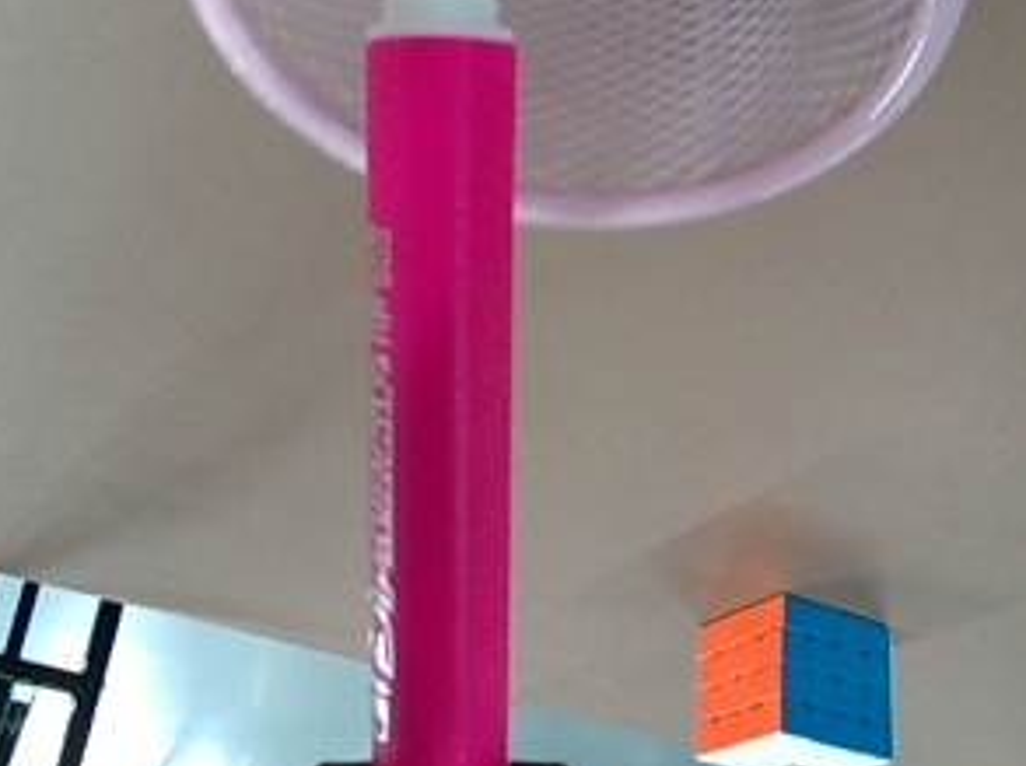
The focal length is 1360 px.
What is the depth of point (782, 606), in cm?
56.6
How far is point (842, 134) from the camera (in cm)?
17.0
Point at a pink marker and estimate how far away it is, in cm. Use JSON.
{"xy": [446, 68], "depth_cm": 12.1}
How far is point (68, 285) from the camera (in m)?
0.40
